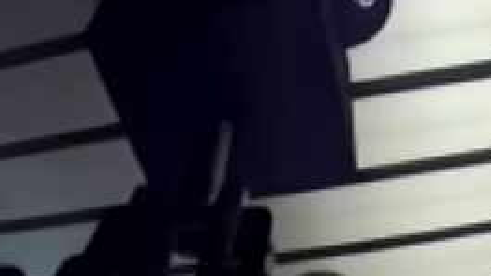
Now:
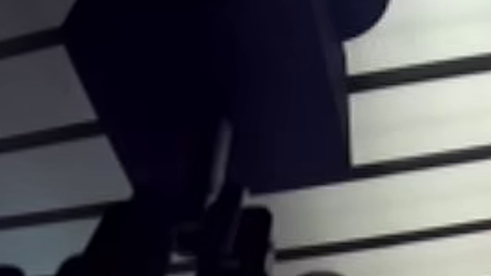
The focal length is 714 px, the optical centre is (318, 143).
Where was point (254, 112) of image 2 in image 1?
[266, 112]
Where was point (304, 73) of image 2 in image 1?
[313, 75]
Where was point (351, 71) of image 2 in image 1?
[354, 78]
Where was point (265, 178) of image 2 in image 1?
[270, 181]
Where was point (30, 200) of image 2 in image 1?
[42, 204]
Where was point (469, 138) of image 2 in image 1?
[467, 142]
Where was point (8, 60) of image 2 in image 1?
[25, 66]
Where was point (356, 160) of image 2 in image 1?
[360, 163]
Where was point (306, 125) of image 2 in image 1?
[315, 124]
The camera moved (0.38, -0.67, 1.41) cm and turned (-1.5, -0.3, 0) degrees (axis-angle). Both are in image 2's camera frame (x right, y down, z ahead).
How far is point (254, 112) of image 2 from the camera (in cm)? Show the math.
In image 1: (266, 112)
Lens distortion: small
With the camera's turn undone = (266, 112) rotated by (1.5, 0.3, 0) degrees = (270, 93)
Parallax in y = 93 - 112 = -19 px
Pixels from centre = 93 - 143 = -50 px
Depth = (focal length * move down - pixels from centre * move ahead) / parallax = (714 * (-0.67) - (-50) * 1.41) / (-19) = (-478.38 - (-70.5)) / (-19) = -407.88 / (-19) = 21.5 cm
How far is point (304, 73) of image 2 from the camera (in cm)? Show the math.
In image 1: (313, 75)
Lens distortion: small
With the camera's turn undone = (313, 75) rotated by (1.5, 0.3, 0) degrees = (317, 56)
Parallax in y = 56 - 73 = -17 px
Pixels from centre = 56 - 143 = -87 px
Depth = (focal length * move down - pixels from centre * move ahead) / parallax = (714 * (-0.67) - (-87) * 1.41) / (-17) = (-478.38 - (-122.67)) / (-17) = -355.71 / (-17) = 20.9 cm
